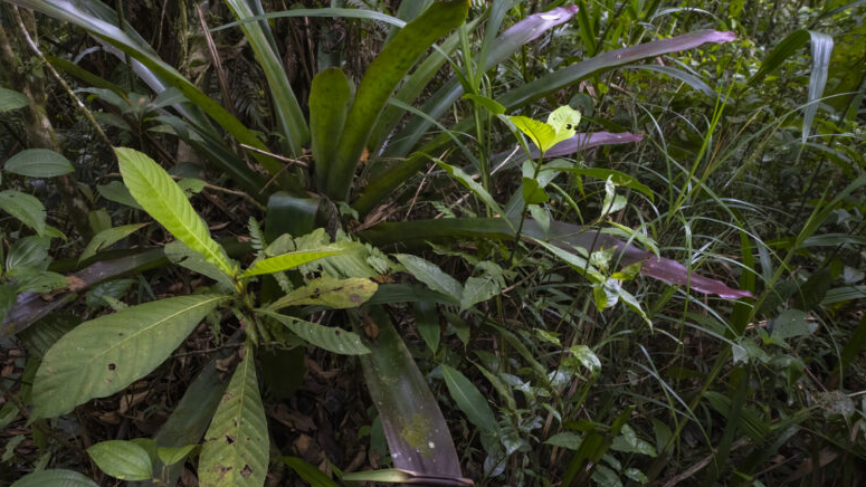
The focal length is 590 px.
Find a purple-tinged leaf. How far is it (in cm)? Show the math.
Pixel: (552, 236)
Edge pixels: (360, 232), (751, 294)
Span in pixels = √((751 - 360)² + (294 - 232)²) = 396 px
True span ≈ 67.9 cm
Depth = focal length · true span / span in pixels = 590 · 67.9 / 396 = 101.2 cm
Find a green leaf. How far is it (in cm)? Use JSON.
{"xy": [124, 46], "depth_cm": 98.7}
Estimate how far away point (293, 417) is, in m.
1.08
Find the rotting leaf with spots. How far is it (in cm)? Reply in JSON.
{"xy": [236, 443], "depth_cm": 71.5}
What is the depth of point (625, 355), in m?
1.05
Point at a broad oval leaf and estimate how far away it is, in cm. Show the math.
Pixel: (114, 352)
Edge pixels: (31, 395), (217, 295)
Span in pixels = √((217 - 31)² + (395 - 295)²) = 211 px
True span ≈ 24.2 cm
Depth = focal length · true span / span in pixels = 590 · 24.2 / 211 = 67.7 cm
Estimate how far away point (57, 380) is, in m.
0.66
